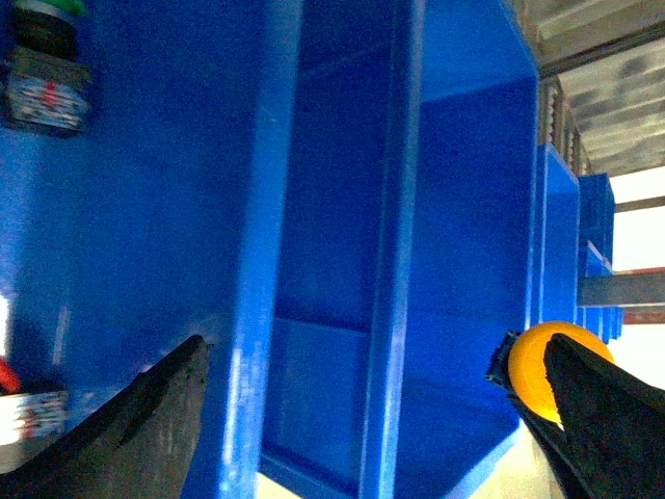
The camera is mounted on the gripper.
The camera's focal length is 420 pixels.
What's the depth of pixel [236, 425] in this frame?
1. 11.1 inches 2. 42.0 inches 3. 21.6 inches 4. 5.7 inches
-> 4. 5.7 inches
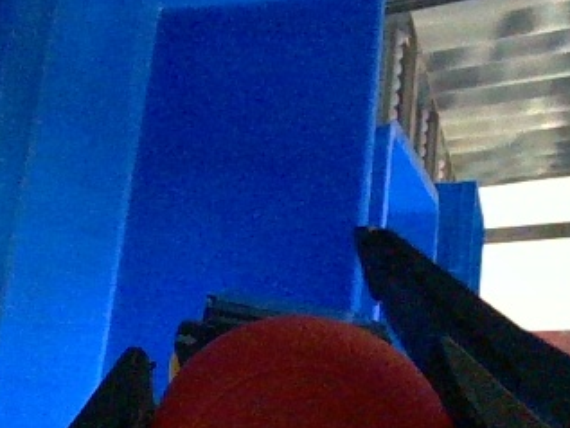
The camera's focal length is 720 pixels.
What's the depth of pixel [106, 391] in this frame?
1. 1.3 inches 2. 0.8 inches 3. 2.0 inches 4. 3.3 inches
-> 4. 3.3 inches
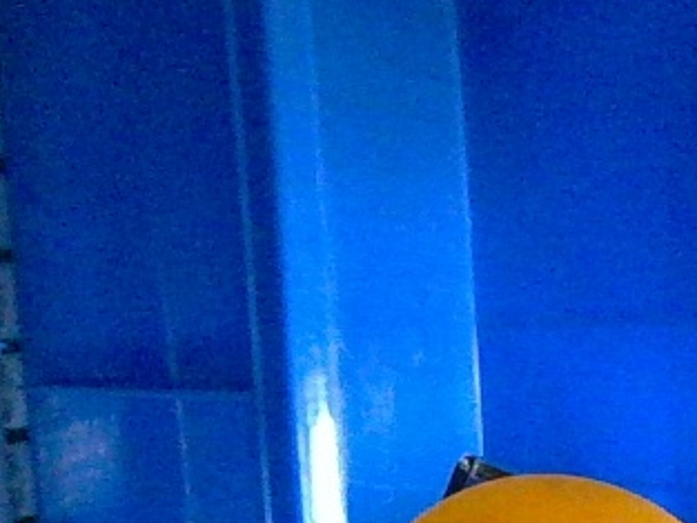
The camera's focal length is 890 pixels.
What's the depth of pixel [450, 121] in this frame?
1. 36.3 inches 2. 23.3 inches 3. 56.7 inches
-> 2. 23.3 inches
